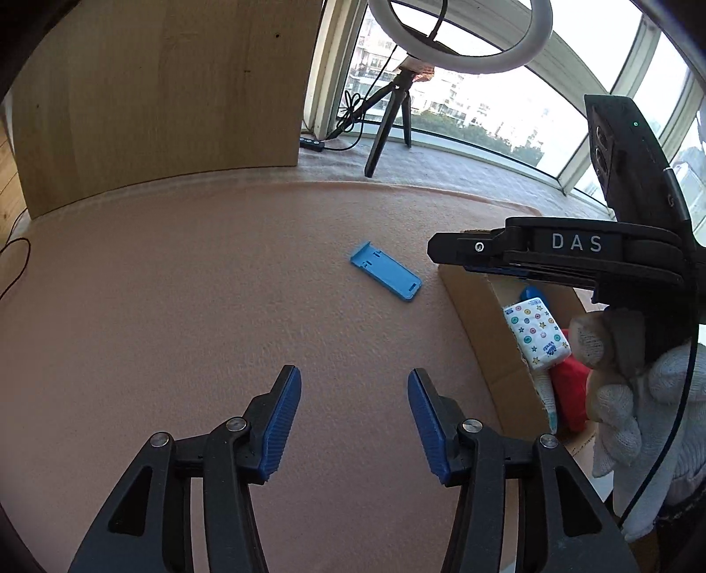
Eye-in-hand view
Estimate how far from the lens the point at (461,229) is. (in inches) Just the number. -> 14.7
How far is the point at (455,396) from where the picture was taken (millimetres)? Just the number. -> 233
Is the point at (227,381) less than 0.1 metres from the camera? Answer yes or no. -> no
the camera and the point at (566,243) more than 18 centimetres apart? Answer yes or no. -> no
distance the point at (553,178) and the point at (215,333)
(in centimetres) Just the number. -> 109.1
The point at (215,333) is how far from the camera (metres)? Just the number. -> 0.213
